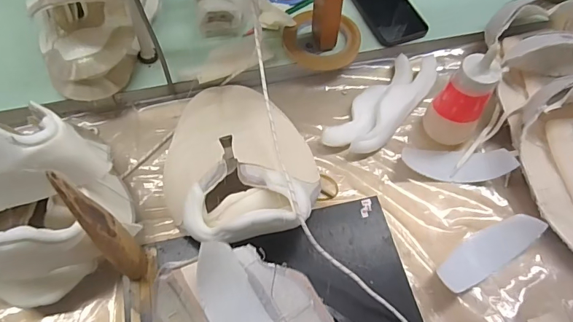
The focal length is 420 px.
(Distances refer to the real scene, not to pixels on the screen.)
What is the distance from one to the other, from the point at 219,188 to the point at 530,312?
372 millimetres

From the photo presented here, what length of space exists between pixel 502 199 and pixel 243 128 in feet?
1.113

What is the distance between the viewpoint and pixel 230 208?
1.478 feet

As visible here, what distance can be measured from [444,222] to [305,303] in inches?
11.01

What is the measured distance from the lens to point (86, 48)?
539mm

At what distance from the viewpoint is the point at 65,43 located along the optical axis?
0.562 metres

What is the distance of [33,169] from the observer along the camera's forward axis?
15.26 inches

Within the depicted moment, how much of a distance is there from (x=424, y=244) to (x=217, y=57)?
1.221ft

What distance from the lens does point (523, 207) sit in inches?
20.47

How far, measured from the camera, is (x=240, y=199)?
449 millimetres

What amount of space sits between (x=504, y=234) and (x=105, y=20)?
0.578 metres

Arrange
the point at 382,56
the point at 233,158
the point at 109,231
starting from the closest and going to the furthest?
1. the point at 109,231
2. the point at 233,158
3. the point at 382,56

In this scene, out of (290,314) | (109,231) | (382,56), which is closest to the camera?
(290,314)

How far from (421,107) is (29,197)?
0.494 m

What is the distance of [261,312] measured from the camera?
0.970 ft

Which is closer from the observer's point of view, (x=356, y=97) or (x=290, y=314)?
(x=290, y=314)

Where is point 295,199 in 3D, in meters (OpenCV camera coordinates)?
(0.009, 0.039, 0.426)

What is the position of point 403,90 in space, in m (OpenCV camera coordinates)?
(0.166, -0.100, 0.599)

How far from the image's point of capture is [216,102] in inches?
23.05

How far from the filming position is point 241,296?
29.1 centimetres

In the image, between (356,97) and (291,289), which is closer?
(291,289)

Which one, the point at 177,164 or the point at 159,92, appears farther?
the point at 159,92

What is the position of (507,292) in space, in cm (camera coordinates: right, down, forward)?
(25.2, 15.0, 48.0)
